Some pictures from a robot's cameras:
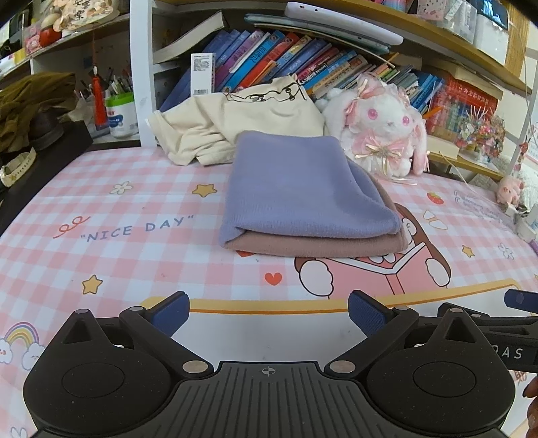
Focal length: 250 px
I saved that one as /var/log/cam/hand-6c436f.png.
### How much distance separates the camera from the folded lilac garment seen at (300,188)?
I'd estimate 278 millimeters.

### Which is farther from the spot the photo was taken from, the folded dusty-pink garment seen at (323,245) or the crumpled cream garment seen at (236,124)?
The crumpled cream garment, by depth.

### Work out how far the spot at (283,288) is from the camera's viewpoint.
It's roughly 233 millimeters from the lens.

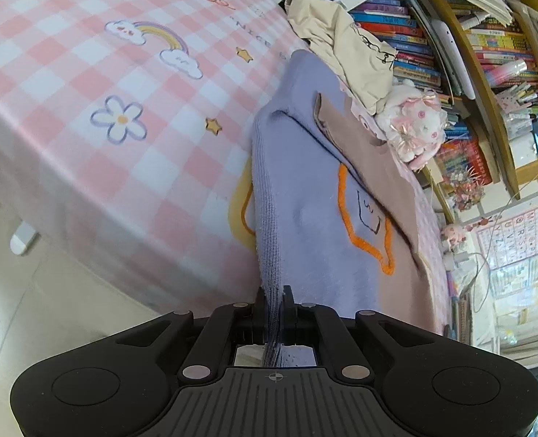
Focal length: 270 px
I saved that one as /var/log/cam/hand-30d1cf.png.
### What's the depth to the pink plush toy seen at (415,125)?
Depth: 554 millimeters.

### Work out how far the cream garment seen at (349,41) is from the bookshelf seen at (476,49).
Somewhere around 374 millimeters.

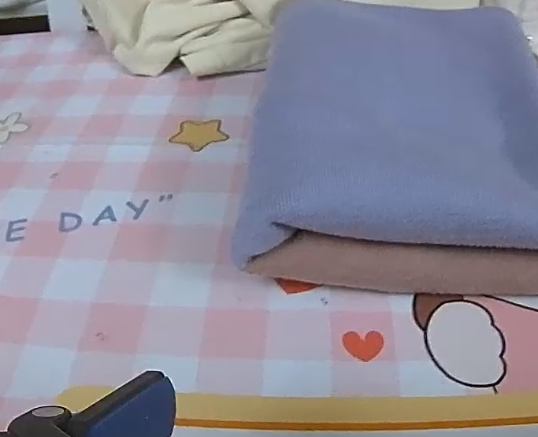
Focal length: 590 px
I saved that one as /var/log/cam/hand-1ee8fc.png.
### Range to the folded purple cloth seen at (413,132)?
Its depth is about 267 millimeters.

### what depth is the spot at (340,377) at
Roughly 222 millimeters.

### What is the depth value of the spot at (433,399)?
Maybe 211 millimeters.

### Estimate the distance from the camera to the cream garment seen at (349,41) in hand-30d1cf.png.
Close to 495 millimeters.

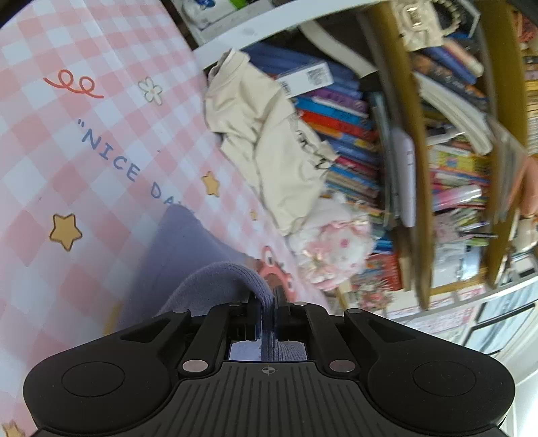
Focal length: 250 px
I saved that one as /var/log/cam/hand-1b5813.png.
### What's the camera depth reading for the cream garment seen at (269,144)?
It's roughly 407 millimeters from the lens.

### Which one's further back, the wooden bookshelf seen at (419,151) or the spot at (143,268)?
the wooden bookshelf seen at (419,151)

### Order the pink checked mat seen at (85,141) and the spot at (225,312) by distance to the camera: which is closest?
The spot at (225,312) is nearer.

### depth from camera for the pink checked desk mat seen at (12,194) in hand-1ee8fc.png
The camera is 316 millimeters from the pink checked desk mat seen at (12,194) in hand-1ee8fc.png.

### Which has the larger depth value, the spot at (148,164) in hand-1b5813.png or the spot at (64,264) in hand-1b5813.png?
The spot at (148,164) in hand-1b5813.png is deeper.

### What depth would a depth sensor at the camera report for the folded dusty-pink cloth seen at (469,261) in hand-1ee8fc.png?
It's roughly 235 millimeters from the lens.

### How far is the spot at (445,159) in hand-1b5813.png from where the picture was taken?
About 473 millimeters.

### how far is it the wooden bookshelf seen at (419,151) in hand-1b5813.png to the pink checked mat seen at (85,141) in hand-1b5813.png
Roughly 538 millimeters.

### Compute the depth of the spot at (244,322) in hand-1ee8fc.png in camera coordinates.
I'd estimate 244 millimeters.

